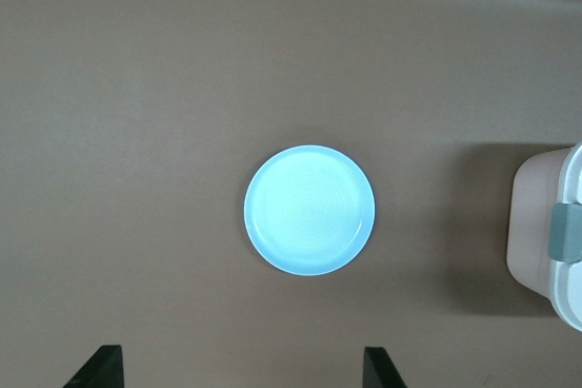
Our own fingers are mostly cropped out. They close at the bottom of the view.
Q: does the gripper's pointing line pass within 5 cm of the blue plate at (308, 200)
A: No.
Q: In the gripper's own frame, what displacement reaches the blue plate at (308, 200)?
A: Right 6.8 cm / up 4.5 cm / forward 43.6 cm.
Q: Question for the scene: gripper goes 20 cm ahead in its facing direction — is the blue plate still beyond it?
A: Yes.
